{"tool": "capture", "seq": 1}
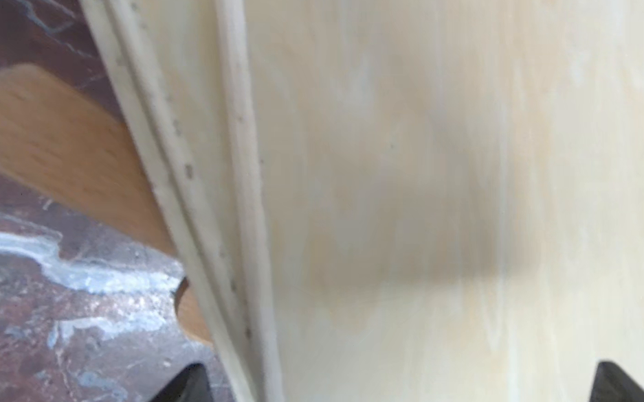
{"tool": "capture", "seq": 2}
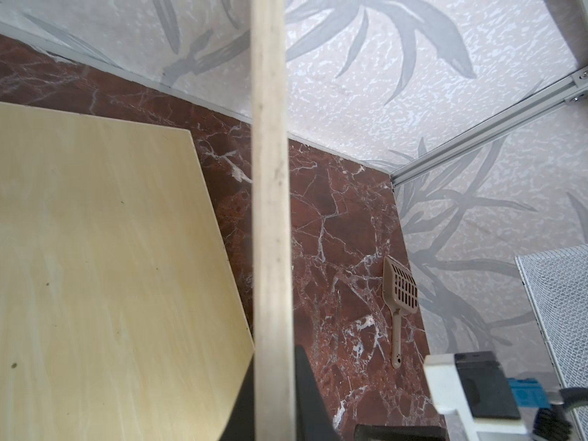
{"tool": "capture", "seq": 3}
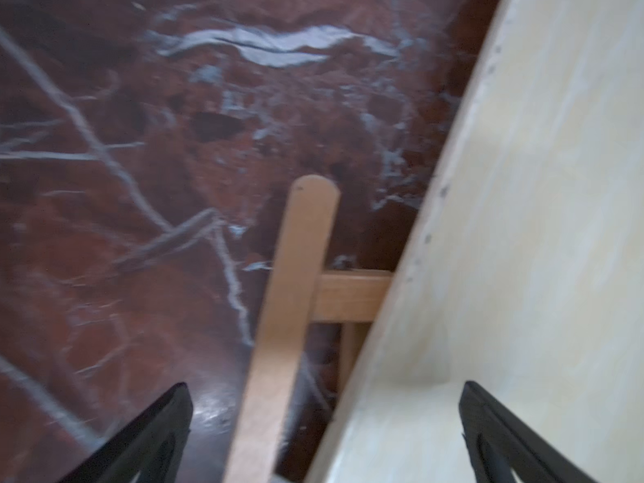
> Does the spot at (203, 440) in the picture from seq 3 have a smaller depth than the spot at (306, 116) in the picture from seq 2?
Yes.
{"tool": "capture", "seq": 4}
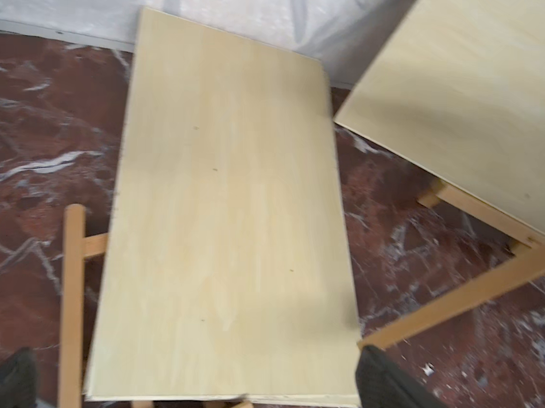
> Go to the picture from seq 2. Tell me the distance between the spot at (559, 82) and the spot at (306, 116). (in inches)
~17.8 in.
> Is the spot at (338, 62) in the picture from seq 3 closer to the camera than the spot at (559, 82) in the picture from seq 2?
Yes.
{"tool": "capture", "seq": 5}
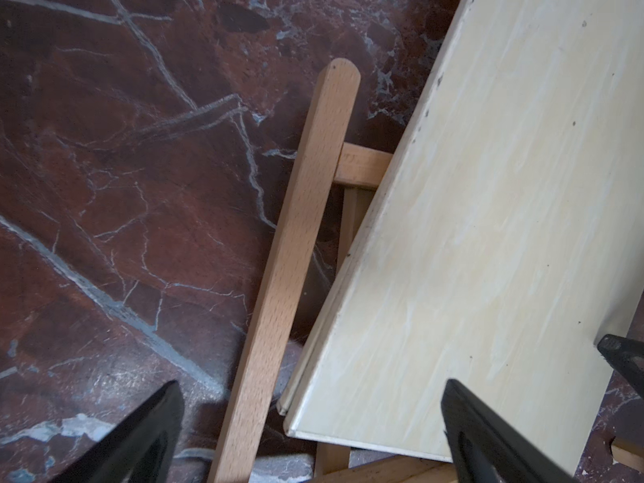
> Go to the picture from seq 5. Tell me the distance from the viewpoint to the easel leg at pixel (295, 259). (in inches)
~5.3 in.
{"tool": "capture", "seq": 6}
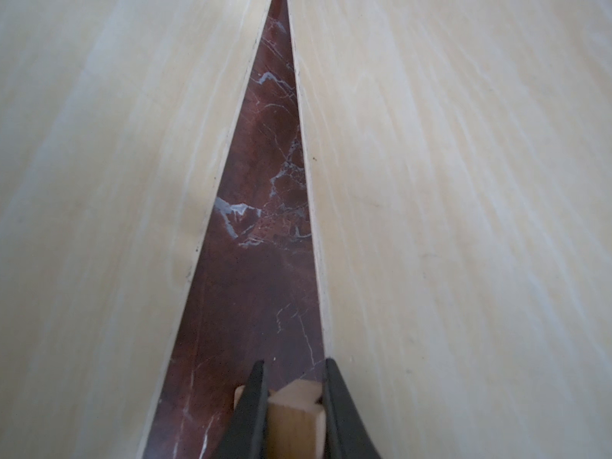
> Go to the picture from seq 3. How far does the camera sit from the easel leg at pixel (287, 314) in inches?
~4.2 in.
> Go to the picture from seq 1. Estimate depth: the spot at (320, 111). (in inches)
~3.7 in.
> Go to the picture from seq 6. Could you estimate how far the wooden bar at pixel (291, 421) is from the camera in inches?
~3.0 in.
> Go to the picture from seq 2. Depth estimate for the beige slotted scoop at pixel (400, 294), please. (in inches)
~20.2 in.
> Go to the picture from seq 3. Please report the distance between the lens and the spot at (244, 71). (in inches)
~5.6 in.
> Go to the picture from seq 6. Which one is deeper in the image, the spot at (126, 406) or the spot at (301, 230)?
The spot at (301, 230).
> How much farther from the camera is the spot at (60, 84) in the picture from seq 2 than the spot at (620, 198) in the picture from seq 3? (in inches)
6.8 in.
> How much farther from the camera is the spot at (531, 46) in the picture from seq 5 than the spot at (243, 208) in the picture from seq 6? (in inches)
1.0 in.
